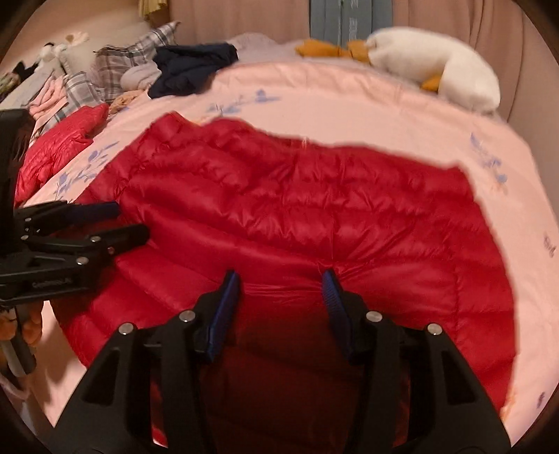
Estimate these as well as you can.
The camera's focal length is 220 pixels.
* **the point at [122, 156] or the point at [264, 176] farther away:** the point at [122, 156]
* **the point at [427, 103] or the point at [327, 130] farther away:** the point at [427, 103]
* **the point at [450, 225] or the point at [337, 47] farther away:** the point at [337, 47]
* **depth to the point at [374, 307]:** 9.9 centimetres
